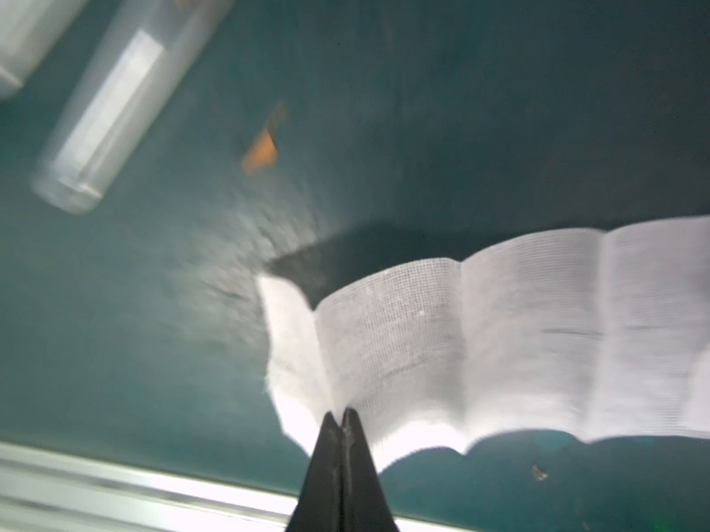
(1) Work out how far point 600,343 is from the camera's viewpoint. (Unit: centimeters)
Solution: 10.9
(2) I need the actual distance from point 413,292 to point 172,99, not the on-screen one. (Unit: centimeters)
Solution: 10.4
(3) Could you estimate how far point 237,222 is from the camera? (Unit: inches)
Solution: 4.3
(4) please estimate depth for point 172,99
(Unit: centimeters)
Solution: 9.8
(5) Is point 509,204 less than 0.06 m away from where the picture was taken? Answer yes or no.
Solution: no
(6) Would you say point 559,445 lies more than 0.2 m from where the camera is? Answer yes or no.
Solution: no
